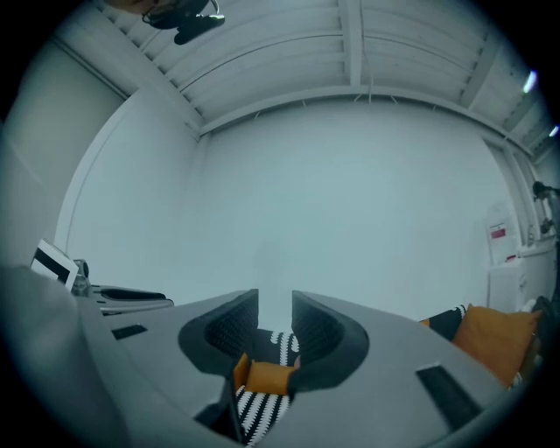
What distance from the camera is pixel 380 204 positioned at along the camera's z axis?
76.8 centimetres

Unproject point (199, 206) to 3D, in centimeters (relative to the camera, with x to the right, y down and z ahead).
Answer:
(-78.1, -17.6, 118.6)

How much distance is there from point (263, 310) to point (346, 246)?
26.74 inches

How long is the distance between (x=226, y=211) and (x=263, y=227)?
0.389 meters

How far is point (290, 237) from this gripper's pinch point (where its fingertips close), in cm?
78.4

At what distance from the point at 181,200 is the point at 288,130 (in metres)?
1.334

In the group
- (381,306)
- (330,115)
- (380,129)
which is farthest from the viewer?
(330,115)

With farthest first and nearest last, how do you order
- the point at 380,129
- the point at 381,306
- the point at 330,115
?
the point at 330,115 → the point at 380,129 → the point at 381,306

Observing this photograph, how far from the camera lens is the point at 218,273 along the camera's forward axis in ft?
3.125

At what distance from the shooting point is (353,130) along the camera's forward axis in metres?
0.962

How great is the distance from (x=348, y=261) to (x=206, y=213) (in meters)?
1.227

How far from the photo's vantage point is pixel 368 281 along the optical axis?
674 millimetres

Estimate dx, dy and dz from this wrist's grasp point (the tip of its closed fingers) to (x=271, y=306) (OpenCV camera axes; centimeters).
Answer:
(-4.1, 48.4, 67.8)

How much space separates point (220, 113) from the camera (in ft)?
4.344

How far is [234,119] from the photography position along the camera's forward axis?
4.315 feet

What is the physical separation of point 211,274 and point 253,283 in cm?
38.3

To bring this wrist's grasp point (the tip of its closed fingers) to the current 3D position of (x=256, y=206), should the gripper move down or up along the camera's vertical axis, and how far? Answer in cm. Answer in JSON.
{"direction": "up", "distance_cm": 19.2}

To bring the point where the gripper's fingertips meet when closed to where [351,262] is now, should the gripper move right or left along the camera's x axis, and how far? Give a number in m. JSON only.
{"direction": "right", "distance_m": 0.451}

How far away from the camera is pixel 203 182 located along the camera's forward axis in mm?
1274

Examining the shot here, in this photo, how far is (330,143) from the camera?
0.989m

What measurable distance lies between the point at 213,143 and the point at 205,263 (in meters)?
1.444

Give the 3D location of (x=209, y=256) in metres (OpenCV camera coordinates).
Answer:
(-0.579, 0.267, 1.013)

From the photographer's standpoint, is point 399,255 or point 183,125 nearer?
point 399,255

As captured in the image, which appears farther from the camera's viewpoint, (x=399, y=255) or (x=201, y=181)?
(x=201, y=181)

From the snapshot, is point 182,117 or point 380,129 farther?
point 182,117

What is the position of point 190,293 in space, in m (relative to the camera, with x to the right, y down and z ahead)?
(-0.788, 0.611, 0.967)

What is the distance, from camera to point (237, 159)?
121.7cm
